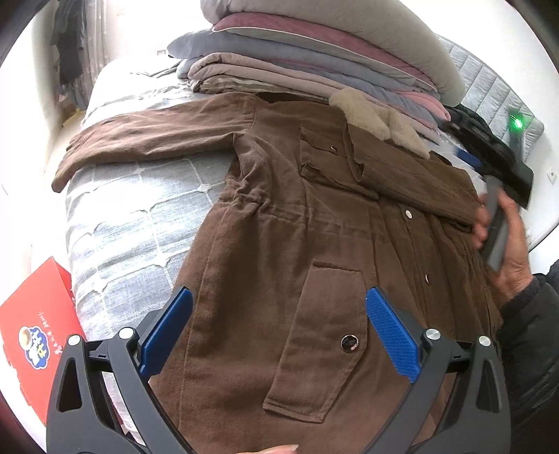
Input: Tell which is farther away: the point at 256,103 or the point at 366,398.
A. the point at 256,103 B. the point at 366,398
Output: A
Input: Which is nearer to us in this shot, the point at 221,258 or the point at 401,192?
A. the point at 221,258 B. the point at 401,192
Output: A
Input: What's the camera depth reading for the point at 108,311?
A. 144 millimetres B. 94 millimetres
Output: A
